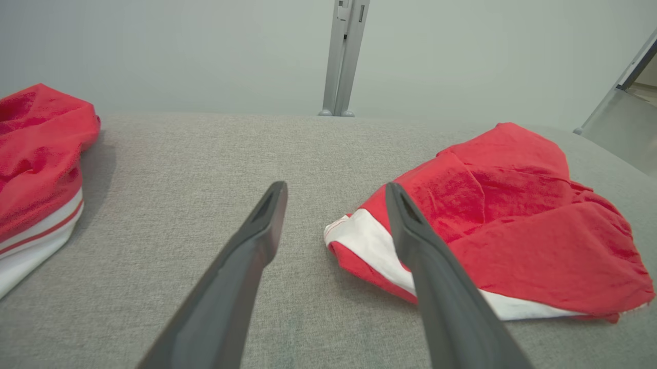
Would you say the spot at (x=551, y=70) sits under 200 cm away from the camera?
Yes.
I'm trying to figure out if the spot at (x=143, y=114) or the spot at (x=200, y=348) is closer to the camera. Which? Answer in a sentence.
The spot at (x=200, y=348) is the nearer one.
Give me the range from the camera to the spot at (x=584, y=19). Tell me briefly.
Somewhere near 66.0 cm.
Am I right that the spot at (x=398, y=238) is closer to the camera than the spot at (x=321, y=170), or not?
Yes.
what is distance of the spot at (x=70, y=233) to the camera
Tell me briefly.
Maybe 17.8 cm.
